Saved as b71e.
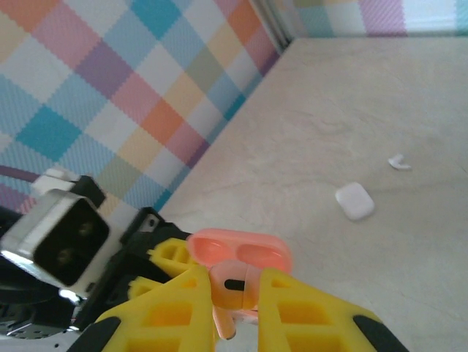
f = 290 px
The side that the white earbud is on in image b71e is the right.
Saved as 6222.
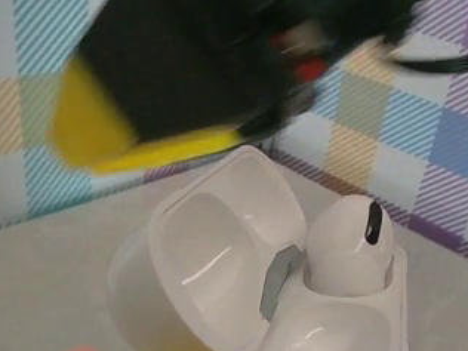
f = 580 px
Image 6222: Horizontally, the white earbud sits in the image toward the right.
